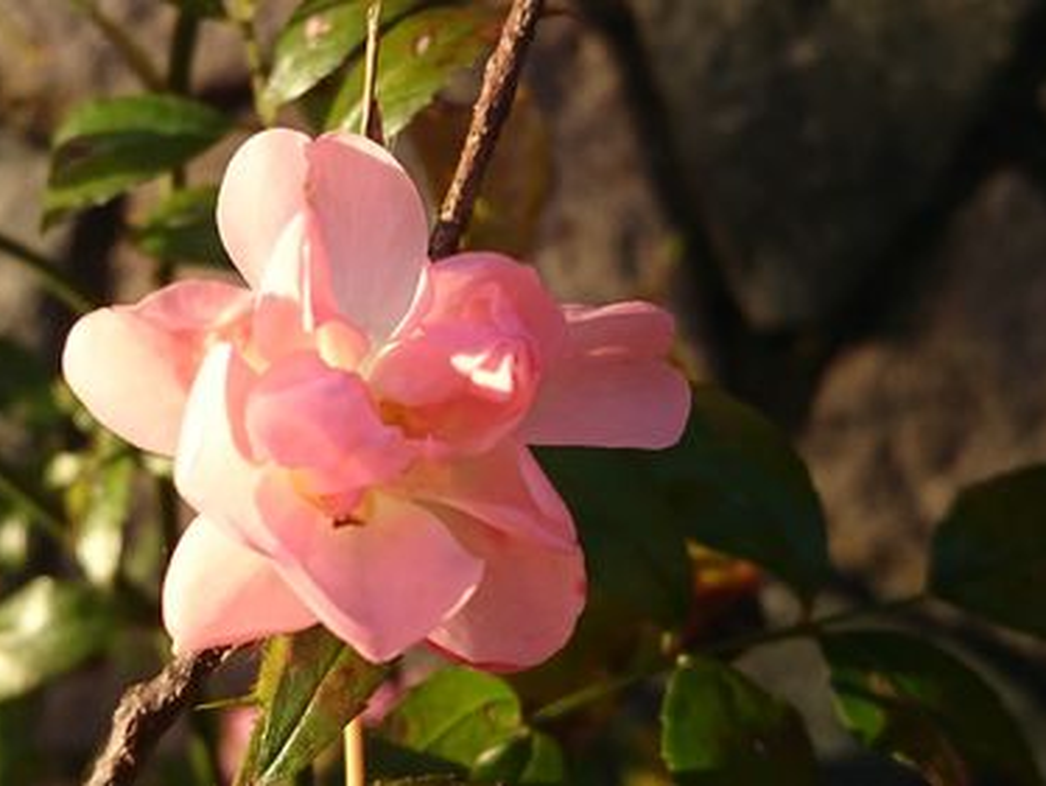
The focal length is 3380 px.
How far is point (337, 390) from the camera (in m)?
0.371
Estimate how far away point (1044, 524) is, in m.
0.522
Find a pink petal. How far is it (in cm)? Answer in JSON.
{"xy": [373, 569], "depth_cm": 37.5}
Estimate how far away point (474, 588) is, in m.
0.379
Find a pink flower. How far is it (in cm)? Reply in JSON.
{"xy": [367, 415], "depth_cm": 37.2}
